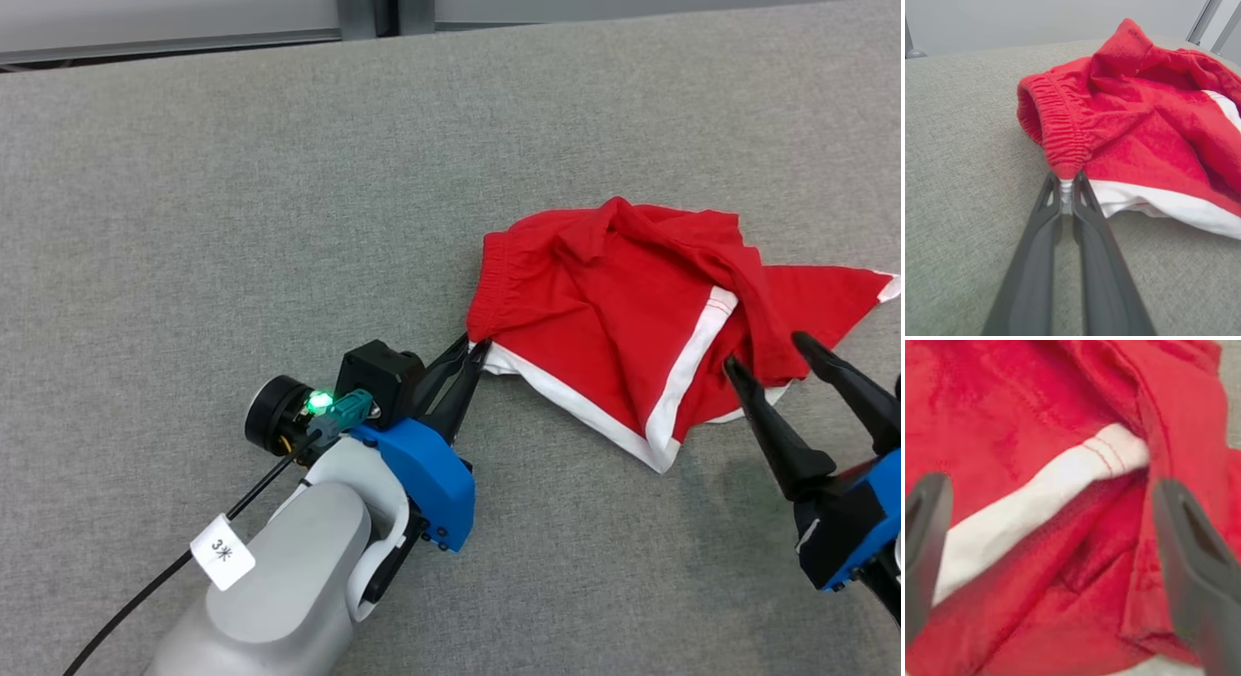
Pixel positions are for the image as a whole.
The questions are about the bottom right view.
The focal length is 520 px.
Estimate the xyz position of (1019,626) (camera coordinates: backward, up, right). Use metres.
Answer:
(-0.154, -0.034, -0.016)

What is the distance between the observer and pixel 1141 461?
0.15m

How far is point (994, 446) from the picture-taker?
0.507 ft

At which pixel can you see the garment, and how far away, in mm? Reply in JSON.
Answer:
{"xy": [1019, 433], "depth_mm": 157}

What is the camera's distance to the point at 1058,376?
170mm

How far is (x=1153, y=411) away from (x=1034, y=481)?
0.130 feet

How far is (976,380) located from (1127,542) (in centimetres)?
7.4

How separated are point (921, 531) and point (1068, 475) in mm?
68

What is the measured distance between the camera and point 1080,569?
0.16 meters

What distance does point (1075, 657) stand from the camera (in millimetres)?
152

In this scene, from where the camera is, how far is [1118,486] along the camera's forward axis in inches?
6.19

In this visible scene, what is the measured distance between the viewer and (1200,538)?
90mm

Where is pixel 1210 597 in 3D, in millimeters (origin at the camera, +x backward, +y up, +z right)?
(-80, -13, 21)

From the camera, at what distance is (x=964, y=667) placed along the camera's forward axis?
149 mm

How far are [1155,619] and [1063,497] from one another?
1.66 inches
